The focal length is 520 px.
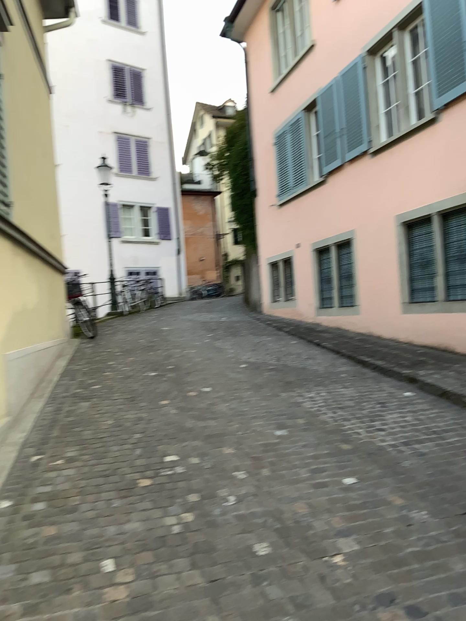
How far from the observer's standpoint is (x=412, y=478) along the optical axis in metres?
3.24

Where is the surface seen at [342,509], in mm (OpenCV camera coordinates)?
(598, 1108, 2869)

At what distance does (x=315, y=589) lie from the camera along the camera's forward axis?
2.21 metres

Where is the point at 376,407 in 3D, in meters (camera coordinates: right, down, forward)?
(1.28, 0.89, 4.66)

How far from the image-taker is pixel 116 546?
255cm

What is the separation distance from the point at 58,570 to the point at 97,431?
1.80 m

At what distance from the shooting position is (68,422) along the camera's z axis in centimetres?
433

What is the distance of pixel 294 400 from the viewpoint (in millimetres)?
4957

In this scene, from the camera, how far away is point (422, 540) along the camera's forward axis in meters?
2.57

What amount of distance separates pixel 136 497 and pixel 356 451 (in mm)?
1574

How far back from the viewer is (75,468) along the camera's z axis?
3.45m

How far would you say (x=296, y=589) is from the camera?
7.27 ft

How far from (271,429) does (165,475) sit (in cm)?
111

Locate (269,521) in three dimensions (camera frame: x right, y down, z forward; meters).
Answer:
(0.19, 1.13, 2.76)

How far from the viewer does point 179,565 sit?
7.84ft
